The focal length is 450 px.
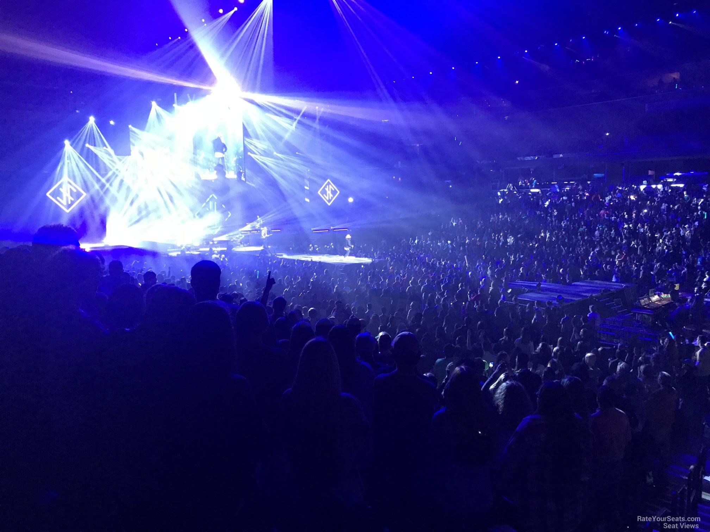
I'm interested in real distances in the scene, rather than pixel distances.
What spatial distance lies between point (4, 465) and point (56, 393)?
0.39m

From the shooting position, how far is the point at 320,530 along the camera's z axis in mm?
2523

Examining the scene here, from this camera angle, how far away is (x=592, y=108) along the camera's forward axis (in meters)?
30.9

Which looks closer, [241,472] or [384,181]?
[241,472]

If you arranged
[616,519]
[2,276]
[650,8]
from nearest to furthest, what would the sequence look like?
[2,276]
[616,519]
[650,8]

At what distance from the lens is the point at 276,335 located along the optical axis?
4.61 metres

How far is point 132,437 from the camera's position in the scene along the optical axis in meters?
2.29

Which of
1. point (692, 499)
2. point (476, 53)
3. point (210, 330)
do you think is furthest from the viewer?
point (476, 53)

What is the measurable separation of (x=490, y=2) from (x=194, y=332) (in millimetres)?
25724

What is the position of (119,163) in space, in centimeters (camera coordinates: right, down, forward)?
(-1217, -530, 2303)

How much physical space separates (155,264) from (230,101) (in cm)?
1049

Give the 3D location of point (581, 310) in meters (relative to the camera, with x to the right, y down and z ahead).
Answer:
(5.73, 1.12, 11.29)

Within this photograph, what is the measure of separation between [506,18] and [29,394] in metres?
29.4

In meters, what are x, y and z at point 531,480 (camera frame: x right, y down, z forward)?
(1.03, 1.25, 2.60)

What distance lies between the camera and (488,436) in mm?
2574

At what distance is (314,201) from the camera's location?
3544 centimetres

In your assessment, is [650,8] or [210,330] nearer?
[210,330]

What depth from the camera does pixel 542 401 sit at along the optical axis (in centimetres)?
261

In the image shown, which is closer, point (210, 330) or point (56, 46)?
point (210, 330)

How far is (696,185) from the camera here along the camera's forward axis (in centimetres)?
2275

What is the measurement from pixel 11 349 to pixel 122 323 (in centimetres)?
214

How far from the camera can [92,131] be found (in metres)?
21.0

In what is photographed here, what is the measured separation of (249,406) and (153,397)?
1.63 feet
